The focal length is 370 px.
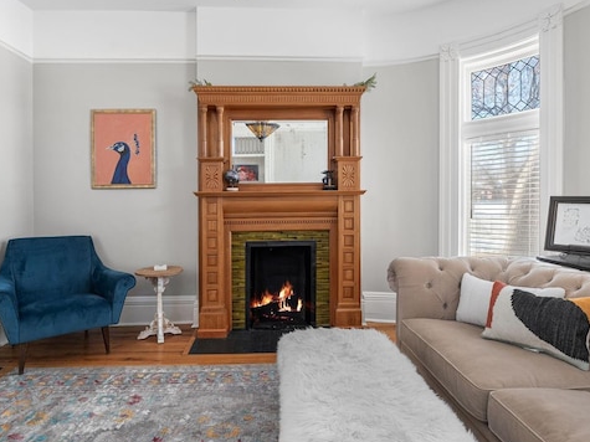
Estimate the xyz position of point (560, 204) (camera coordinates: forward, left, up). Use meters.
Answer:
(2.58, -1.81, 0.12)

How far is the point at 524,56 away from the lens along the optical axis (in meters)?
3.14

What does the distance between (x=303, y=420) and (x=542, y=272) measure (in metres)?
1.71

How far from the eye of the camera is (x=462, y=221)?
11.6 ft

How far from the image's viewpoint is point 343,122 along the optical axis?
3499mm

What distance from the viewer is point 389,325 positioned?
3.60 metres

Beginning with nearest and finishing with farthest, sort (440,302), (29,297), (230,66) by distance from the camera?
(440,302), (29,297), (230,66)

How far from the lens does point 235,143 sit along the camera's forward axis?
350 centimetres

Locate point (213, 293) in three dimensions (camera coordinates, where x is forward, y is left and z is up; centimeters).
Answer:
(334, 75, -65)

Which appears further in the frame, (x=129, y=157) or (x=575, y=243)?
(x=129, y=157)

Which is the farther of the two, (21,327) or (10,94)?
(10,94)

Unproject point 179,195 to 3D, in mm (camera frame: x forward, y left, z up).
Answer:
(3599, 1149, 256)

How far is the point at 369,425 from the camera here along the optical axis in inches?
50.5

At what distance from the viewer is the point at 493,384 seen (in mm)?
1561

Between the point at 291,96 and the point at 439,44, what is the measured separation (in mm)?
1510

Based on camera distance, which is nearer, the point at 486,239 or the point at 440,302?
the point at 440,302

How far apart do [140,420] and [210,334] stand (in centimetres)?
128

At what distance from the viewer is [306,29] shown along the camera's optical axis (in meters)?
3.48

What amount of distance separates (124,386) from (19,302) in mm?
1244

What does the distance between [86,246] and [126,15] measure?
226 cm

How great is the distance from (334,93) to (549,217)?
6.42 feet

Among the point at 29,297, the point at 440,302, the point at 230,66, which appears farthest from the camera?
the point at 230,66

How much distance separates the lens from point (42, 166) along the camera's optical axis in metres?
3.48
